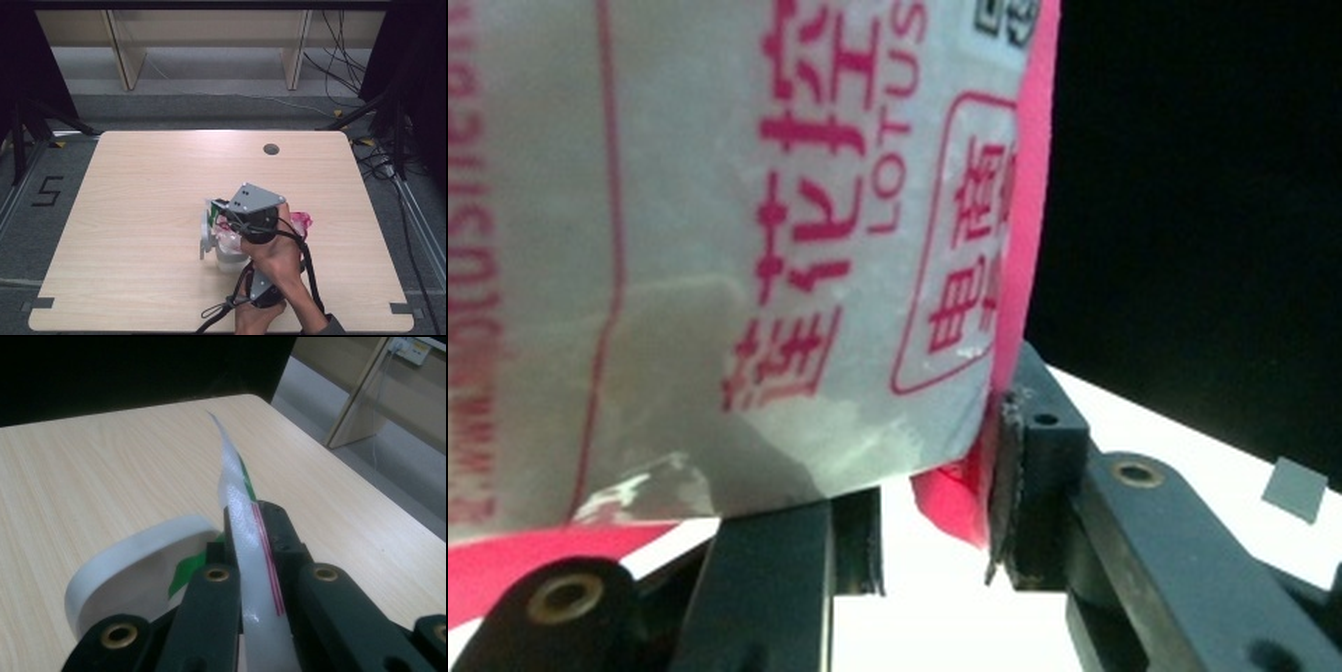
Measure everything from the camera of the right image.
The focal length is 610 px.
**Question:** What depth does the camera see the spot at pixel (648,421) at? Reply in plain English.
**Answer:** Approximately 0.054m.

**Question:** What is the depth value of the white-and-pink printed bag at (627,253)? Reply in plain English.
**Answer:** Somewhere near 0.045m.

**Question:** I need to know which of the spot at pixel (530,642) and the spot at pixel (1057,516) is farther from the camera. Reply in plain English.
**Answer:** That's the spot at pixel (1057,516).

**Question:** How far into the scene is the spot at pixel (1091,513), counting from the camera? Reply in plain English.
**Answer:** It's roughly 0.070m from the lens.

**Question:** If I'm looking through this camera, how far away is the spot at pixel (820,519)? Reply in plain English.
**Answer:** About 0.064m.

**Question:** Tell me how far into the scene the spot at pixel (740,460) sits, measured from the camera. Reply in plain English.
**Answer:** About 0.061m from the camera.

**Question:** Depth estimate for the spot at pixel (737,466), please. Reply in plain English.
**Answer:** Depth: 0.061m.

